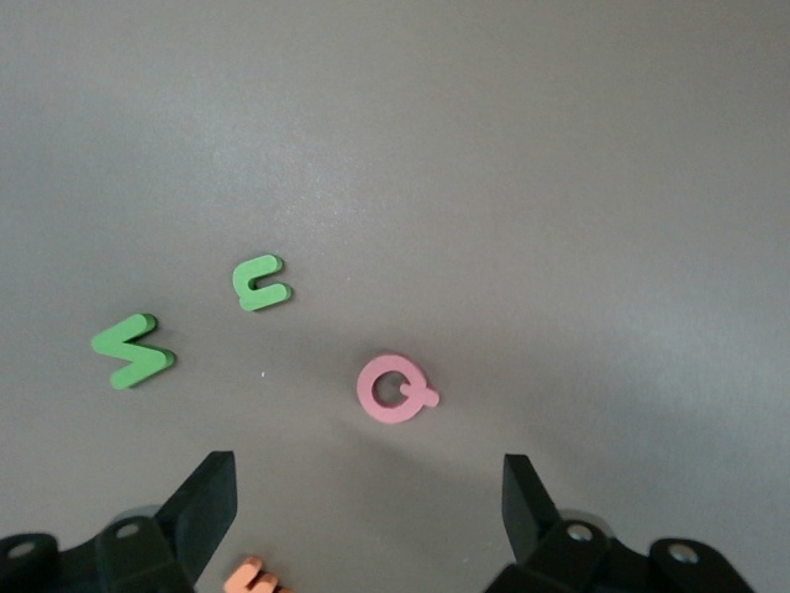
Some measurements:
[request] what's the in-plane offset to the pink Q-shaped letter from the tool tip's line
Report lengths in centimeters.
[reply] right by 1.8 cm and up by 1.5 cm
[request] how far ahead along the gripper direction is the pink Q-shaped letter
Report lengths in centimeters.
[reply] 6.3 cm
